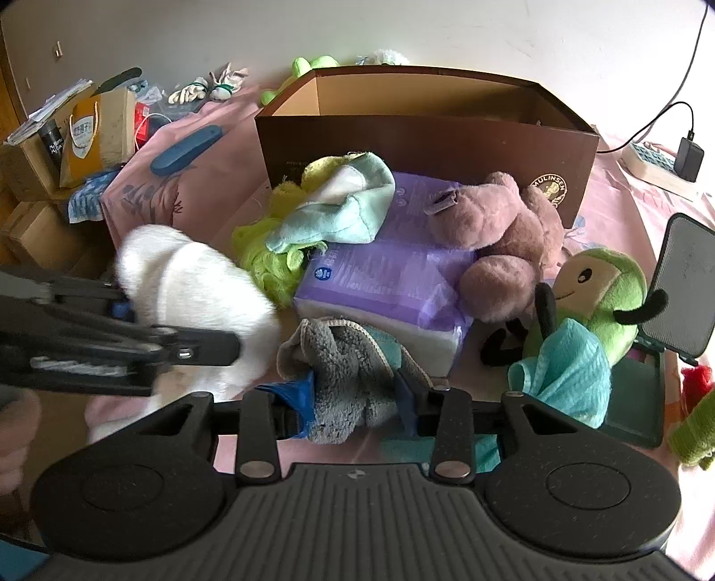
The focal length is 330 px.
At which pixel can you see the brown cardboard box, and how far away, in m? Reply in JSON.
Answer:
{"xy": [428, 138], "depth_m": 0.242}

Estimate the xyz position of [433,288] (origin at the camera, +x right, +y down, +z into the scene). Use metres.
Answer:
(0.044, -0.001, 0.182)

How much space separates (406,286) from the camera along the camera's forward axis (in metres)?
0.182

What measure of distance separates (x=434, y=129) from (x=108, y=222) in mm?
622

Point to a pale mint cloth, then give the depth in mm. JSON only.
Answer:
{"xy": [344, 209], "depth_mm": 188}

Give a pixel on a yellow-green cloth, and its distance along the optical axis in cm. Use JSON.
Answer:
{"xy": [267, 254], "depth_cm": 20.7}

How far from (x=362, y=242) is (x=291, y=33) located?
715 millimetres

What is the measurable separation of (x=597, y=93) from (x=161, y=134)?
943 mm

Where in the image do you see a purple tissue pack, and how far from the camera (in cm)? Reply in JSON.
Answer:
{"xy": [380, 277], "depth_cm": 18.8}

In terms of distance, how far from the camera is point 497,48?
1.632 ft

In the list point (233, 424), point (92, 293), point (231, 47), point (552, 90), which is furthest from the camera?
point (231, 47)

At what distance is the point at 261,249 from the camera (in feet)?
0.685

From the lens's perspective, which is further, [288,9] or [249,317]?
[288,9]

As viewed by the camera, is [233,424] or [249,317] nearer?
[233,424]

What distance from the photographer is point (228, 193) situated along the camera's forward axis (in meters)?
0.414

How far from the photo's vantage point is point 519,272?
17.5 centimetres

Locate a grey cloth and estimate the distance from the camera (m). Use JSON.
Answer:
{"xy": [344, 375], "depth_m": 0.134}

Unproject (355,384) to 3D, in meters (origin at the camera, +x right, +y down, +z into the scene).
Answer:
(0.000, 0.040, 0.136)

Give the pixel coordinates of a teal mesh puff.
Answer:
[568, 371]

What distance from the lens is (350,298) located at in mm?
181

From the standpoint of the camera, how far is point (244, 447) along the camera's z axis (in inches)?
2.43

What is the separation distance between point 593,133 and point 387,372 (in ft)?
0.912

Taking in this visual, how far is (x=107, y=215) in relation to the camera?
51.2cm
